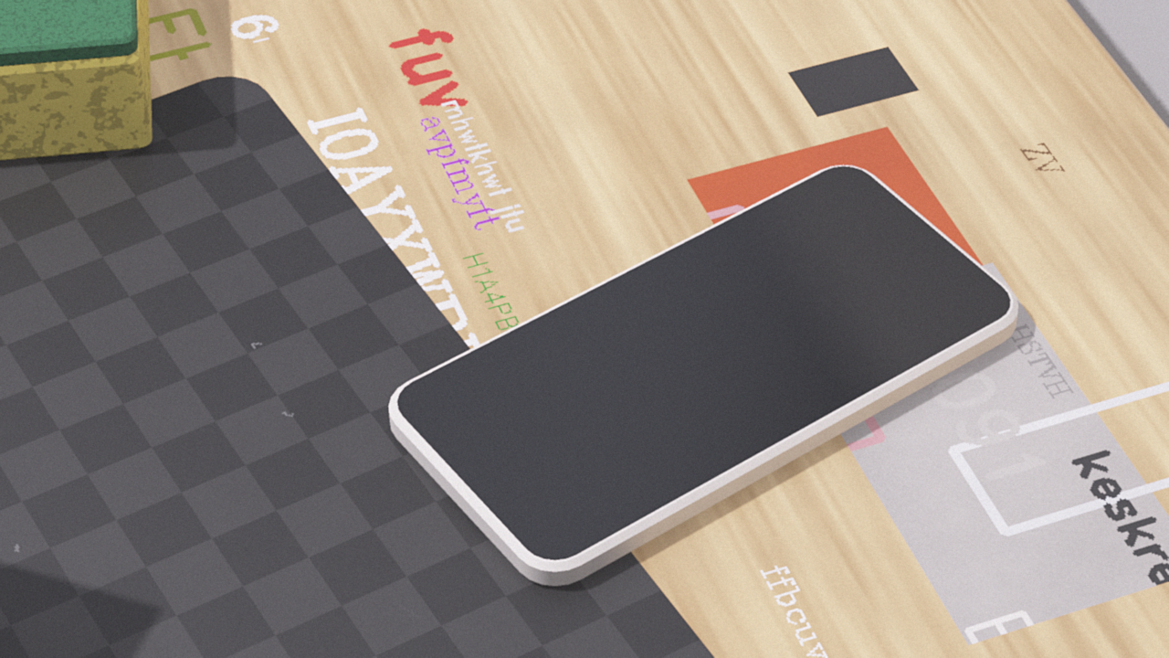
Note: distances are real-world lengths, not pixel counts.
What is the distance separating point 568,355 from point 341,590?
85 mm

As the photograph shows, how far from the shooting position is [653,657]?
64.6cm

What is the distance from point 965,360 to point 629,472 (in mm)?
93

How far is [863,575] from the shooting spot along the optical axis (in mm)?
662

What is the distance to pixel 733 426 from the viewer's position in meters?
0.684

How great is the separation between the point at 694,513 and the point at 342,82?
0.183 metres

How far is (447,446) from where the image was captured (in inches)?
26.78

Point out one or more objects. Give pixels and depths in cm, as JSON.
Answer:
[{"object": "phone", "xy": [699, 372], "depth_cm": 69.6}]

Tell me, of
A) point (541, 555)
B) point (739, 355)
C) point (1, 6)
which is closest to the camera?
point (541, 555)

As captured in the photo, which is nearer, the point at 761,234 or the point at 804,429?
the point at 804,429

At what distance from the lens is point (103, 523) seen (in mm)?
675

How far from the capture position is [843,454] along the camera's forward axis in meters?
0.689

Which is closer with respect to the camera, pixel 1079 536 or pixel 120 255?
pixel 1079 536

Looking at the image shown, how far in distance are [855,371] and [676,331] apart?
45 millimetres

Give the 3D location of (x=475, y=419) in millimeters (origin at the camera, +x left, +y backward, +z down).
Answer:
(26, -686, 21)

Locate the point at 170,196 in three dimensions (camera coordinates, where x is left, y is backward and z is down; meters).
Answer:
(0.108, -0.755, -0.035)

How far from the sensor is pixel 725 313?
710 millimetres

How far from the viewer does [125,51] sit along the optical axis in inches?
29.22
